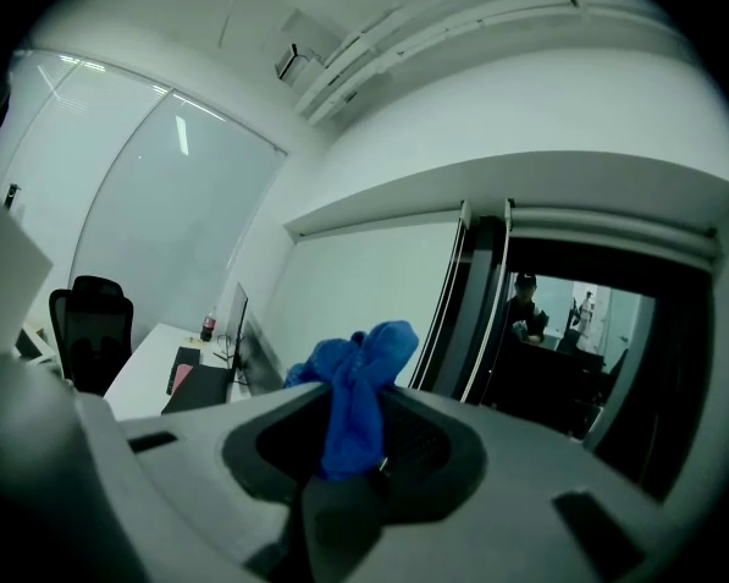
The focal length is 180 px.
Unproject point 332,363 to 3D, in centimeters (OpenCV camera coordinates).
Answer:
(-1.9, 4.4, 10.6)

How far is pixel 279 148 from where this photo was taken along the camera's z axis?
1209mm

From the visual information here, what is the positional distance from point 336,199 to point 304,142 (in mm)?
1096

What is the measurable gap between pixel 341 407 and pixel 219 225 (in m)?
1.51

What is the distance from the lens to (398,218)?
0.73 metres

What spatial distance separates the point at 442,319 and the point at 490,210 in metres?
0.39

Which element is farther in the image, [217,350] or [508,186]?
[217,350]

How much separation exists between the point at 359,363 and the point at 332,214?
98.4 centimetres

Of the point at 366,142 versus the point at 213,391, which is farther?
the point at 366,142

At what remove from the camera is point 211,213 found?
1.01 meters

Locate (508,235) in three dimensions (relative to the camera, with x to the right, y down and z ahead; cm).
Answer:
(41.0, -16.1, 43.9)

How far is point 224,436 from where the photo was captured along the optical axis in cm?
4.1

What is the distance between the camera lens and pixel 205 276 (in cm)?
105.8

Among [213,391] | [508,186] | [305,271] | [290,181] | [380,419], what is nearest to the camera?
[380,419]

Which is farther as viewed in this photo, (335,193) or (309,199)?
(309,199)

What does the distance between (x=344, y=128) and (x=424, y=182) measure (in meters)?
1.75

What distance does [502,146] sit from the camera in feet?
1.08

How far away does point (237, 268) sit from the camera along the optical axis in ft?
3.91

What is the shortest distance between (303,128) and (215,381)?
77.26 inches

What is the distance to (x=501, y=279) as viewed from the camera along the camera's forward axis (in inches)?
16.86

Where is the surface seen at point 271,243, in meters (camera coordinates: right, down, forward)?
(-0.725, -0.377, 1.333)

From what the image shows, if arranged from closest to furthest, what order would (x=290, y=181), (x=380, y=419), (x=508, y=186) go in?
(x=380, y=419) < (x=508, y=186) < (x=290, y=181)

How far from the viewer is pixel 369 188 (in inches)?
25.89
